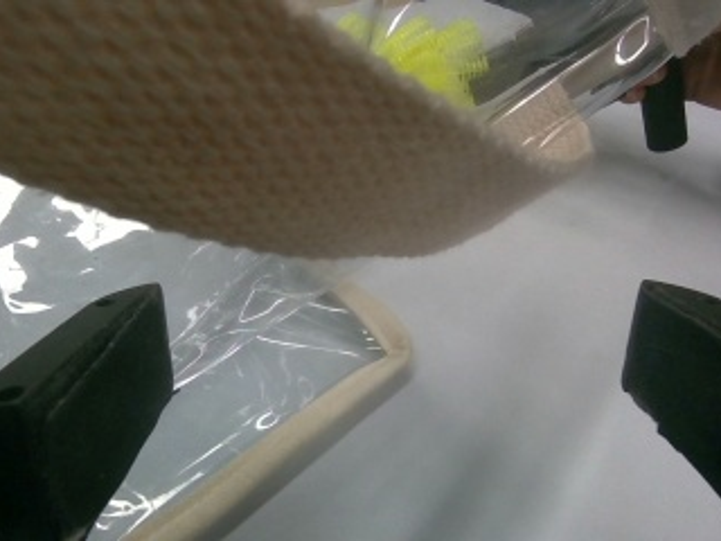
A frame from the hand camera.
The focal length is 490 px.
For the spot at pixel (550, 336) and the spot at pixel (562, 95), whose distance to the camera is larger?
spot at pixel (550, 336)

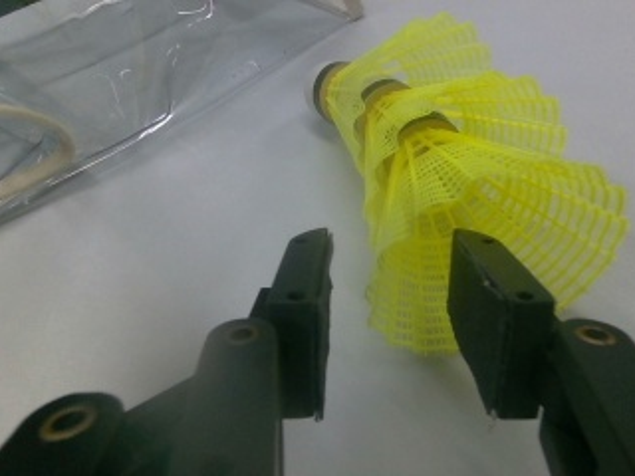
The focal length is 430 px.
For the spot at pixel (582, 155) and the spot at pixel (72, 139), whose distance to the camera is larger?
spot at pixel (72, 139)

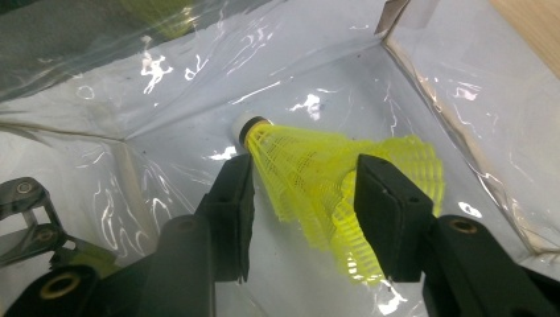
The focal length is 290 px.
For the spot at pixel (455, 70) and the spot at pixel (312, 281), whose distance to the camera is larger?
spot at pixel (455, 70)

